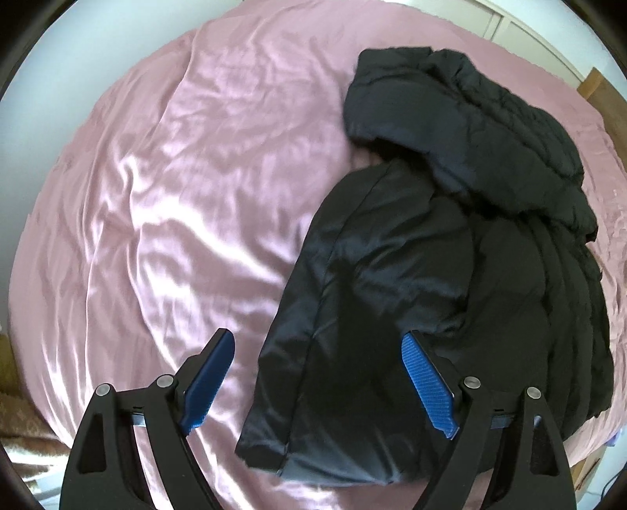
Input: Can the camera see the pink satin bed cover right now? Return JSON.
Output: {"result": true}
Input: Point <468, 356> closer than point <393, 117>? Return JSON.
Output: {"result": true}
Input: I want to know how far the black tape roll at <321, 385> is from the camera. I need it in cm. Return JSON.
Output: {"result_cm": null}
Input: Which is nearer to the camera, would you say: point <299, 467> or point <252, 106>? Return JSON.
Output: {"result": "point <299, 467>"}
